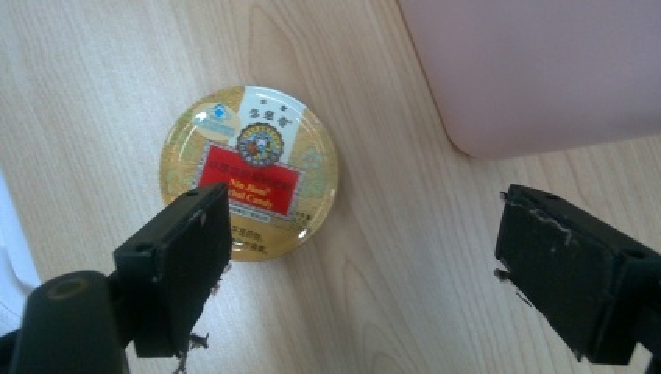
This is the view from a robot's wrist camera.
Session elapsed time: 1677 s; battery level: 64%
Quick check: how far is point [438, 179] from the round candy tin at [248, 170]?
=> I get 9.1 cm.
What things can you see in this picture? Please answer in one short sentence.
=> I can see a round gold tin, part of a smooth pink object, a pale object at the left edge, a wood-grain surface and two black gripper jaws.
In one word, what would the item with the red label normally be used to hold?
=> Candy
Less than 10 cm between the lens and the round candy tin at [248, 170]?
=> No
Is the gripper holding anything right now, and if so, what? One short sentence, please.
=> The gripper isn't holding anything, as its jaws are open and apart.
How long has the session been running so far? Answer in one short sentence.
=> The session has been running for 1677 seconds.
